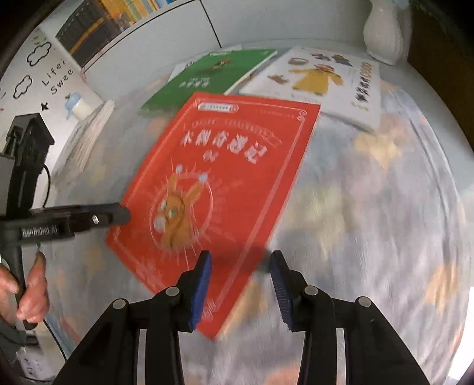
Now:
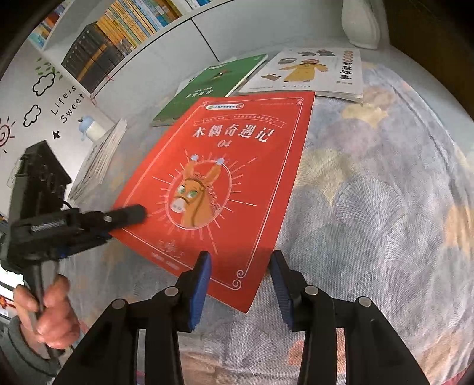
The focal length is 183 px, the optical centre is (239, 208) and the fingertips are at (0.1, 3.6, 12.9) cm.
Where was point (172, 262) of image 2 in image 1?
[152, 282]
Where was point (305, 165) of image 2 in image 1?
[305, 203]
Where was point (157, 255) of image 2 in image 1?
[138, 270]
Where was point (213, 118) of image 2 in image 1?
[204, 121]
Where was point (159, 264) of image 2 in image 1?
[140, 279]
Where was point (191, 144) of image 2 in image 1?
[177, 152]
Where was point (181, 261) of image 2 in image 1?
[159, 282]
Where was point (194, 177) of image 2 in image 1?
[176, 193]
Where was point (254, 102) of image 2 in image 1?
[251, 107]
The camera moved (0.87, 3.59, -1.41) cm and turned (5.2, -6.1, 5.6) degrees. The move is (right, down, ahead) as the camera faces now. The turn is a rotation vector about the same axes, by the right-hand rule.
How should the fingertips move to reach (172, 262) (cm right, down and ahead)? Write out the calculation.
Same point in image 1: (152, 282)
Lens distortion: too large to triangulate
Estimated depth ≈ 13.4 cm
Right of the camera ≈ -5.3 cm
Down from the camera ≈ 4.3 cm
From the fingertips = (right, down, depth) - fingertips = (-5.3, 4.3, 13.4) - (0.1, 3.6, 12.9) = (-5.4, 0.7, 0.5) cm
If I closed now, would that point be between the fingertips? no
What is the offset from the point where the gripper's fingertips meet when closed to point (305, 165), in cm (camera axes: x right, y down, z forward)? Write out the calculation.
Same point in image 1: (305, 203)
Lens distortion: small
Without the rotation = (305, 203) rotated by (-5.2, 6.1, -5.6) degrees = (328, 212)
Parallax in y = 212 - 165 = 47 px
Pixels from centre = 212 - 208 = 4 px
Depth = (focal length · move down - pixels from centre · move ahead) / parallax = (183 · 3.59 - 4 · (-1.41)) / 47 = (656.97 - (-5.64)) / 47 = 662.61 / 47 = 14.1 cm
Right of the camera ≈ 5.5 cm
Down from the camera ≈ -3.6 cm
From the fingertips = (right, down, depth) - fingertips = (5.5, -3.6, 14.1) - (0.1, 3.6, 12.9) = (5.4, -7.2, 1.2) cm
If I closed now, would that point be between the fingertips? no
